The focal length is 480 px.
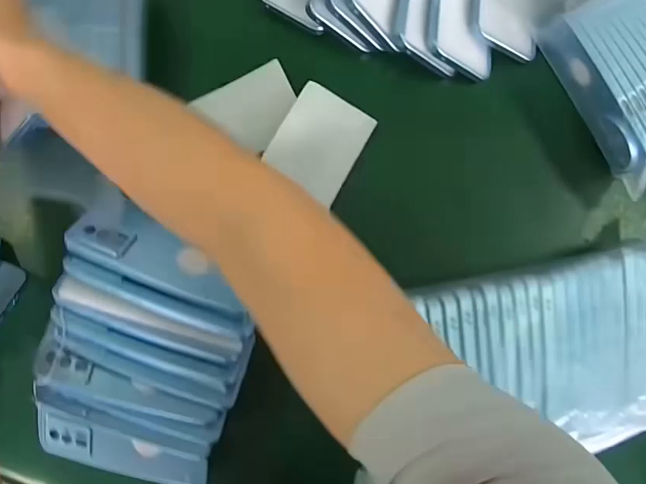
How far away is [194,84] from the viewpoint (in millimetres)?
441

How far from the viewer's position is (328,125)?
39.2 cm

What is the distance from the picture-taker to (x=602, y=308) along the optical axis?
0.338 meters

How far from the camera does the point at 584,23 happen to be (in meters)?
0.355

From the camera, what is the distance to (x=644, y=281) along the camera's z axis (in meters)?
0.339

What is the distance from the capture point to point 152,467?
0.371m

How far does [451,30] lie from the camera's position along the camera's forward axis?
0.391m

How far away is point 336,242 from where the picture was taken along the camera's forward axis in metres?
0.243

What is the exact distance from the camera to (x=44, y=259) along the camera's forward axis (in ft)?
1.374
